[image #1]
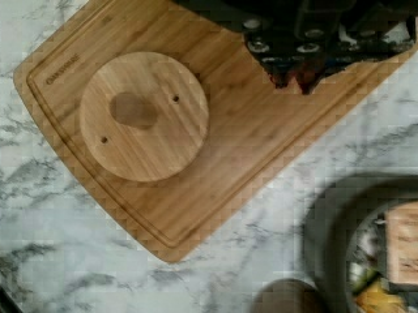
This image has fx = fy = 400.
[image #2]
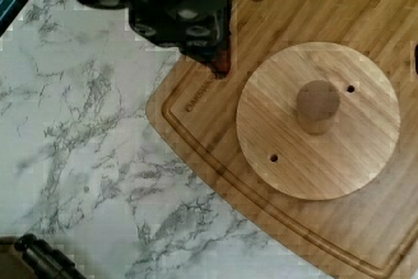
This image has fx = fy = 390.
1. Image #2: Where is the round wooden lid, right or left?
Right.
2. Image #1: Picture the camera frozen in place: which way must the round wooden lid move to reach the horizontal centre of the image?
Right.
